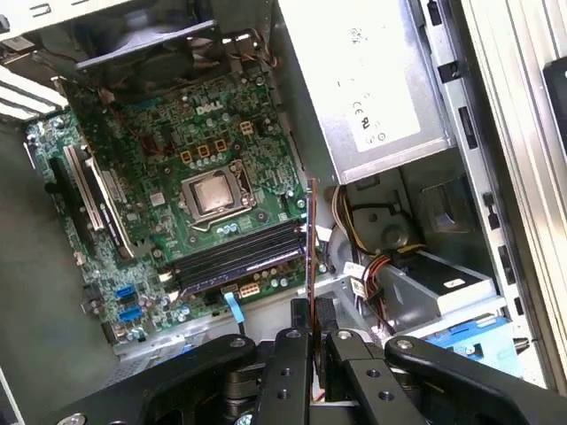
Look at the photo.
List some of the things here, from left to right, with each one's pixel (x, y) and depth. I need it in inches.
1. green expansion card: [141, 191], 14.0 in
2. black cooling fan: [142, 50], 8.6 in
3. green motherboard: [188, 171], 14.1 in
4. metal drive: [427, 287], 10.1 in
5. metal computer case: [454, 96], 8.4 in

